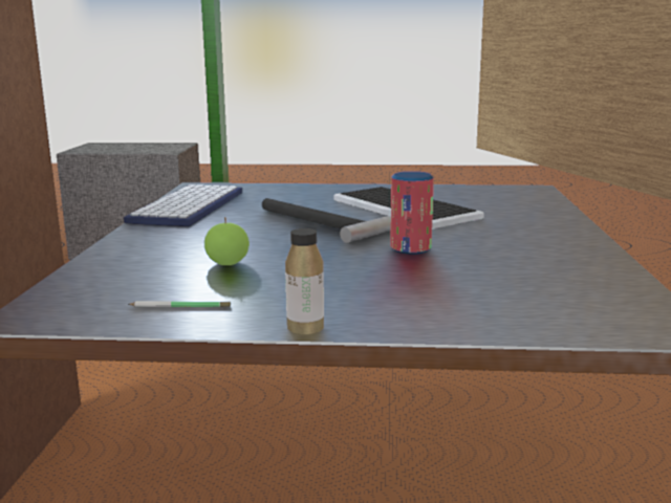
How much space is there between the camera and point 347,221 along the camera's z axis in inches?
49.08

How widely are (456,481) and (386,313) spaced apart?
833 mm

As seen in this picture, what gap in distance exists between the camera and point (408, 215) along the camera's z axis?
43.56 inches

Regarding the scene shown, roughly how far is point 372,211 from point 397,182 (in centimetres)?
30.3

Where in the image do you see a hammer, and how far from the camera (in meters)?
[331, 220], 1.272 meters

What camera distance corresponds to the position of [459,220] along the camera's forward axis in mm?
1306

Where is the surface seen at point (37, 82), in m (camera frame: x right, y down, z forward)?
(-0.689, -0.391, 1.651)

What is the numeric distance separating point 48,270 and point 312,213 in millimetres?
777

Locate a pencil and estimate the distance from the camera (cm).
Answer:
(182,304), 90.9 cm

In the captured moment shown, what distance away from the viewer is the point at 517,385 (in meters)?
2.003

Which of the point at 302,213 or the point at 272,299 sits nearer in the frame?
the point at 272,299

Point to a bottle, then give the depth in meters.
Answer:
(304, 283), 0.807 meters

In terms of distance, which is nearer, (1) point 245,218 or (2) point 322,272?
(2) point 322,272

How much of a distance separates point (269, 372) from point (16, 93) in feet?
3.321

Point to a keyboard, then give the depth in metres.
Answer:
(184, 205), 1.392 metres

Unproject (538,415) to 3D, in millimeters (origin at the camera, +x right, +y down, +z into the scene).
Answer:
(523, 423, 1841)

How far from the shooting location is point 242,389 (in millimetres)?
1991

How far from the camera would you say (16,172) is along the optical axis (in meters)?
1.564

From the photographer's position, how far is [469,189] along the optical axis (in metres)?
1.609

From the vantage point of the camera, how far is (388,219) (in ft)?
4.088

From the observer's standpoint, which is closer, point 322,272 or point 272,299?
point 322,272
